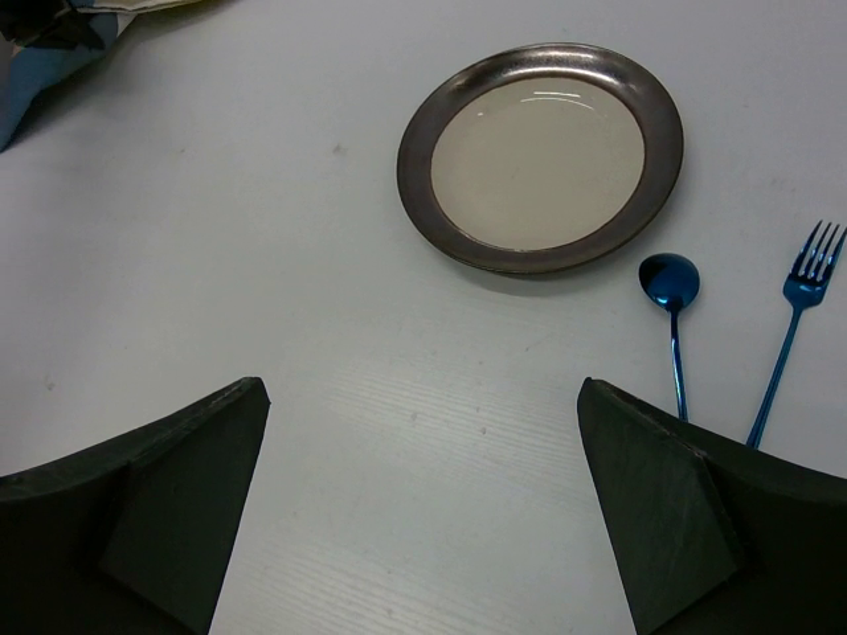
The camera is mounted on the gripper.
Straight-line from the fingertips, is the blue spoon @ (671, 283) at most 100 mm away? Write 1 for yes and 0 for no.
0
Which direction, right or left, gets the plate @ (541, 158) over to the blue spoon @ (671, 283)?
Right
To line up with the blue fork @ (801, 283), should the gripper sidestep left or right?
Right
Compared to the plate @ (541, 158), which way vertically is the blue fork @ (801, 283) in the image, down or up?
Down
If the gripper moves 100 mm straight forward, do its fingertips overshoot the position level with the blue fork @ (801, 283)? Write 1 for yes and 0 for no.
0
